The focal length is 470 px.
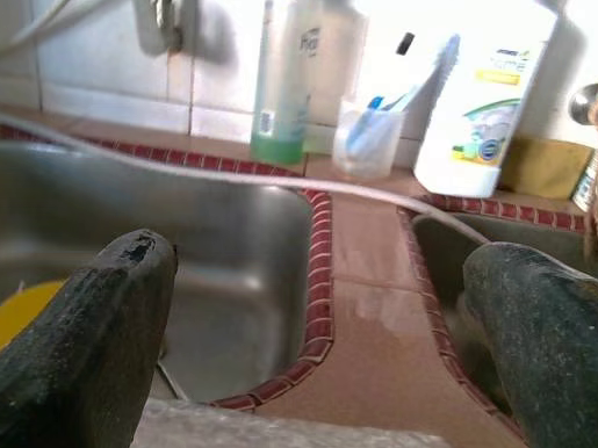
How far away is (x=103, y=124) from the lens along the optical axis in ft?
1.823

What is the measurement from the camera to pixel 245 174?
484 mm

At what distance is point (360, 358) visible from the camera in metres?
0.264

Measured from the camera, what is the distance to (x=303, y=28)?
0.459m

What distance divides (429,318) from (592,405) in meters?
0.244

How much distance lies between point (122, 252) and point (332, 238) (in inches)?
12.37

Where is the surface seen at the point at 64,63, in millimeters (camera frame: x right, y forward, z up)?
(-280, 542, 192)

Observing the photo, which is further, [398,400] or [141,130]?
[141,130]

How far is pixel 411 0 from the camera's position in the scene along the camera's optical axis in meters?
0.494

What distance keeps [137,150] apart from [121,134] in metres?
0.052

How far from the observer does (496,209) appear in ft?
1.658

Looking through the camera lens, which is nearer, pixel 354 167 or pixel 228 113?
pixel 354 167

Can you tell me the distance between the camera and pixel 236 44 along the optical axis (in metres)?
0.525

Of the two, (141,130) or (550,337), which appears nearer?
(550,337)

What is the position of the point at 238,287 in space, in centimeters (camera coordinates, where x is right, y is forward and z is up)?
(-7.0, 52.9, -7.2)

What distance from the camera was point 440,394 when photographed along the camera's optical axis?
24.6 cm

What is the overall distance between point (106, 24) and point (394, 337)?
18.52 inches

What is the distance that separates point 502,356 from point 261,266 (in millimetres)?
435

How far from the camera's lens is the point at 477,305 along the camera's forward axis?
10.1 centimetres

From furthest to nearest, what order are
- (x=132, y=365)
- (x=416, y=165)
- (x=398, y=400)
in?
1. (x=416, y=165)
2. (x=398, y=400)
3. (x=132, y=365)

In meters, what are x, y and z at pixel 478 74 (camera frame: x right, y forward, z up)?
(0.171, 0.450, 0.142)

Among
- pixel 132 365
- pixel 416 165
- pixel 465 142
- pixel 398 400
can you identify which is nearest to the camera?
pixel 132 365

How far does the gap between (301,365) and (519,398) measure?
17.9 centimetres
